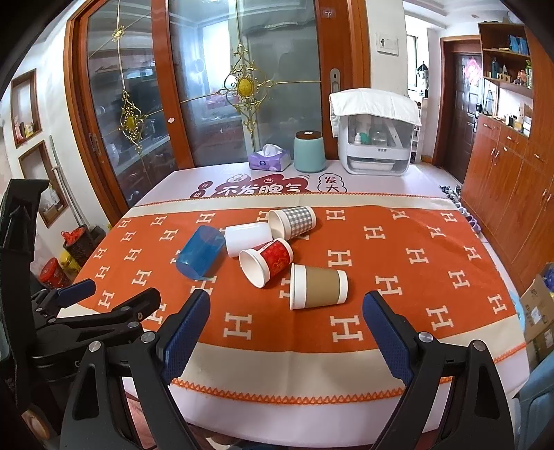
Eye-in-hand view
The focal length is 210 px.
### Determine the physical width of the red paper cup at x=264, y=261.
5.9 centimetres

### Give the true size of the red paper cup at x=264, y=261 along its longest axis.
10.0 centimetres

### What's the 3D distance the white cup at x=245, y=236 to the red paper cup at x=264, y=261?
9.2 centimetres

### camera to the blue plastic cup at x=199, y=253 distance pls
39.4 centimetres

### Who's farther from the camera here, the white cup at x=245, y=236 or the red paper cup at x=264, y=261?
the white cup

